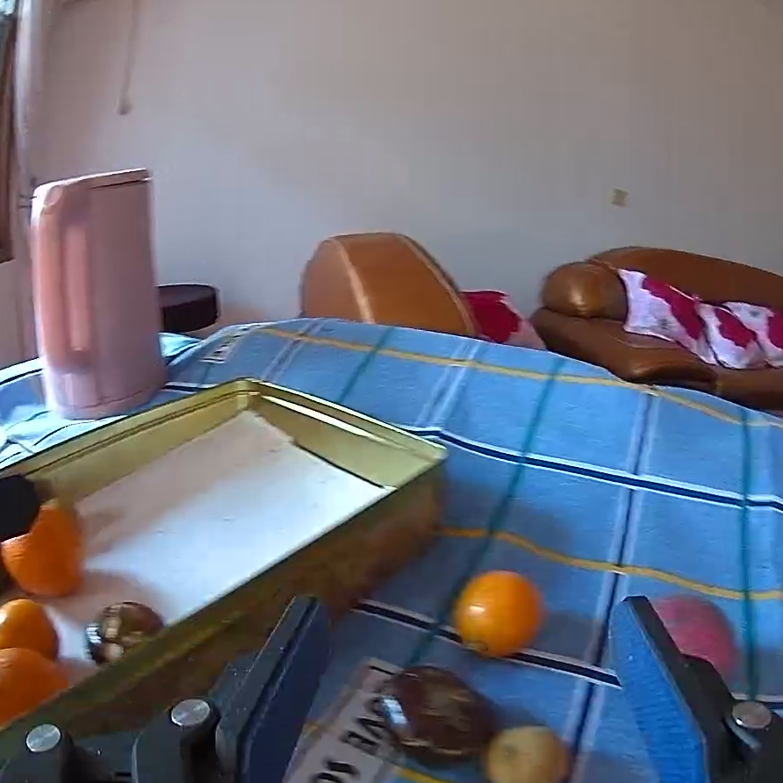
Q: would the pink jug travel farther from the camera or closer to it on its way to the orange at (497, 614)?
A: closer
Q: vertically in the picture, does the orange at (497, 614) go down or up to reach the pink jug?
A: up
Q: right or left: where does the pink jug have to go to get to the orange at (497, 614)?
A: right
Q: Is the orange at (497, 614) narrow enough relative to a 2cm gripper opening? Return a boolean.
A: false
